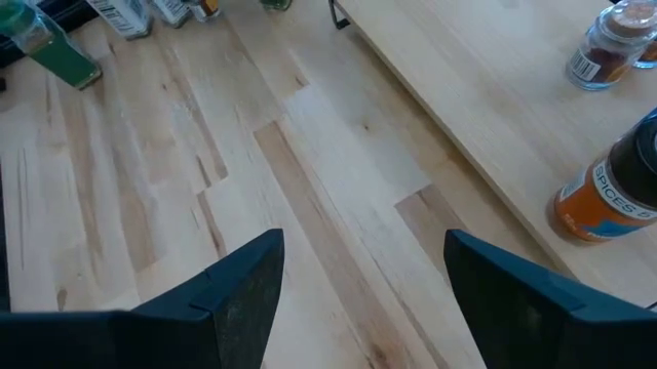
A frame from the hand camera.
Does the end effector need a leftward or rightward shift to align with the black lid at (632, 155)? Format: JSON
=> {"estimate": "right"}
Does the end effector need a leftward or rightward shift to align with the orange-labelled spice jar at (606, 204)? Format: JSON
=> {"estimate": "right"}
In gripper-forward terms, how far away is the black lid at (632, 155) from the tips, in cm? Format: JSON
=> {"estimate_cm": 5.6}
In the image seen by the wrist camera, must the arm shift upward or downward to aim at the black lid at (632, 155)? Format: JSON
=> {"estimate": "up"}
The orange-labelled spice jar at (606, 204): still ahead of the fingertips after they advance 3 centimeters in the direction they face? Format: JSON
=> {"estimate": true}
